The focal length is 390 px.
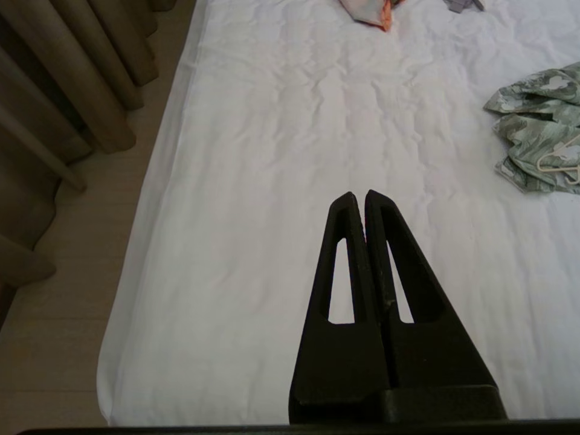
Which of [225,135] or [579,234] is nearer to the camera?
[579,234]

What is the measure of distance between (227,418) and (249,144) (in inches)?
17.77

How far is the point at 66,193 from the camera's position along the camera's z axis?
155.0 centimetres

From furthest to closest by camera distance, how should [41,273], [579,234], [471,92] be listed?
[41,273], [471,92], [579,234]

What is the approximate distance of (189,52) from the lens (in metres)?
0.88

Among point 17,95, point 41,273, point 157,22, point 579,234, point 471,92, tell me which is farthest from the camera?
point 157,22

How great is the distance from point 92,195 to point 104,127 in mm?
268

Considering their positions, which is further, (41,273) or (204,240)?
(41,273)

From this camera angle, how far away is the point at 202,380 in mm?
499

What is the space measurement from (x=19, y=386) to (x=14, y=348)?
12.3 centimetres

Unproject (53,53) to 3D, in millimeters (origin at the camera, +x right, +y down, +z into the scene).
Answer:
(-650, -453, 1143)

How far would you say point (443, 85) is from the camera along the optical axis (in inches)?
29.11

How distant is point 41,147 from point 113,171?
1.272 ft

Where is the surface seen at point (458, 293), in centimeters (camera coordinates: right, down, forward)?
(23.8, 10.8, 53.0)

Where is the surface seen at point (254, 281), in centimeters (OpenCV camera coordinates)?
(-5.1, 9.4, 57.3)

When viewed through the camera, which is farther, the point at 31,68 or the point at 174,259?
the point at 31,68

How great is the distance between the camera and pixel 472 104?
70.6 cm

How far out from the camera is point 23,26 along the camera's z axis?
1055mm

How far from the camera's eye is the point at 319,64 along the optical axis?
81.4cm

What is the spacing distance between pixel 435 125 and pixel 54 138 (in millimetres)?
1219

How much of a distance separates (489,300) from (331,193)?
28.6 cm

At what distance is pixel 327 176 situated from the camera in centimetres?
65.8

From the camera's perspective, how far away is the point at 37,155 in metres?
1.20
